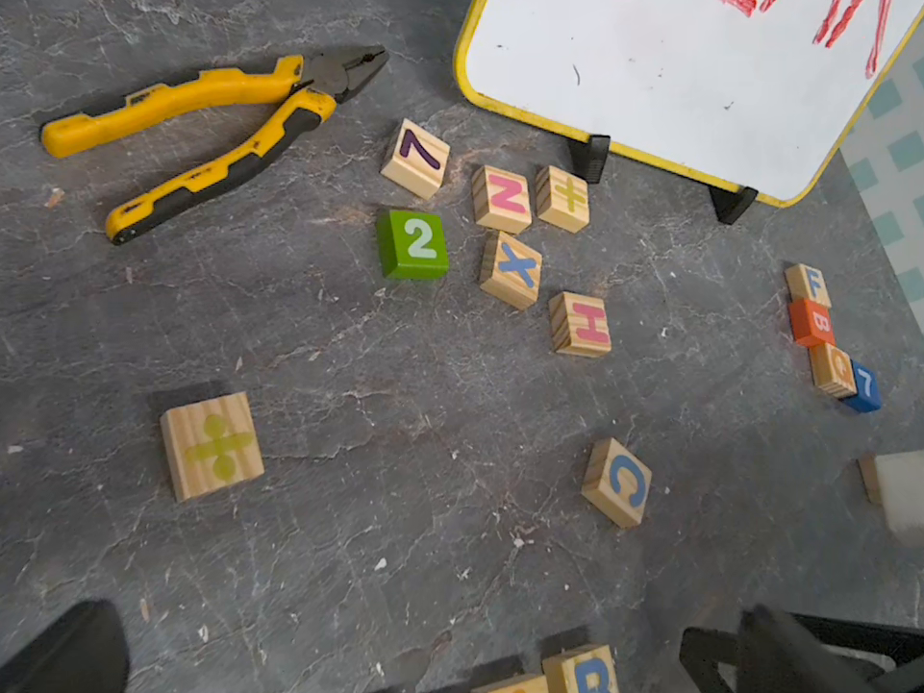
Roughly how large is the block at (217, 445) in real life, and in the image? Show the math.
Real size ≈ 3.1 cm
Edge pixels: (167, 457), (256, 436)
Size in the image = √((256 − 167)² + (457 − 436)²) = 91 px
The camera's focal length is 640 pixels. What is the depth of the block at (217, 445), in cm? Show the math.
Distance = focal length × real size / size in the image = 640 × 3.1 / 91 = 21.8 cm
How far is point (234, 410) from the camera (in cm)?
24.1
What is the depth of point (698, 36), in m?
0.398
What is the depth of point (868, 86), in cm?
48.5
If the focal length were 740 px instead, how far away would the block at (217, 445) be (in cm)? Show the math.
Distance = focal length × real size / size in the image = 740 × 3.1 / 91 = 25.2 cm
